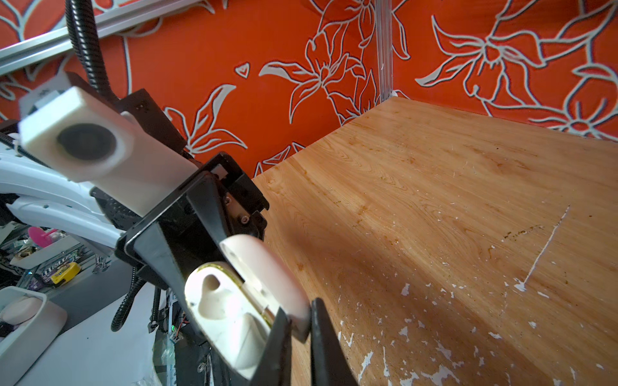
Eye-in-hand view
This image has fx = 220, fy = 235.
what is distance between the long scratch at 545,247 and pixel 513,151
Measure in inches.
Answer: 9.0
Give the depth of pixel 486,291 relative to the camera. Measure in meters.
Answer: 0.292
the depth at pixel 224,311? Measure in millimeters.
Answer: 97
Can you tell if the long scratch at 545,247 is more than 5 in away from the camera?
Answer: Yes.
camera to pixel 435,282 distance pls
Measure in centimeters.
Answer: 31.8
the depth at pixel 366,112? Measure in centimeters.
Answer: 76.9
